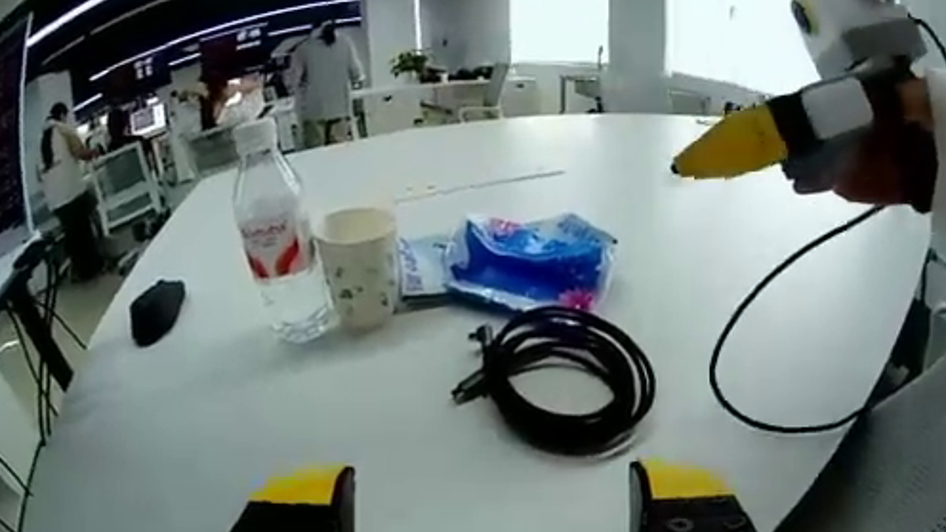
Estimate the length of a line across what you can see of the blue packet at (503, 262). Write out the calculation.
Real span ≈ 14.0 cm
Edges: (445, 262), (611, 262)
Span in the image = 611 - 445 = 166 px
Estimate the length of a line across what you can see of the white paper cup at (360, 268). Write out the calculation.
Real span ≈ 5.5 cm
Edges: (324, 270), (395, 267)
Span in the image = √((395 - 324)² + (270 - 267)²) = 71 px
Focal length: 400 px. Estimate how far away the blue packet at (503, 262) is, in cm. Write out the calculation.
Depth = focal length · real span / span in the image = 400 · 14.0 / 166 = 33.7 cm
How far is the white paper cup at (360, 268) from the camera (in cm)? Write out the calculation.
Depth = focal length · real span / span in the image = 400 · 5.5 / 71 = 31.0 cm
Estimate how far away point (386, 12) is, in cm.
470.1
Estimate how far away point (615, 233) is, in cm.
45.5
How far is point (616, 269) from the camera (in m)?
0.39
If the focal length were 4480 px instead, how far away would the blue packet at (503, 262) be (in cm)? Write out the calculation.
Depth = focal length · real span / span in the image = 4480 · 14.0 / 166 = 377.8 cm
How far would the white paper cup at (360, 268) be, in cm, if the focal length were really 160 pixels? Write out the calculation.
Depth = focal length · real span / span in the image = 160 · 5.5 / 71 = 12.4 cm
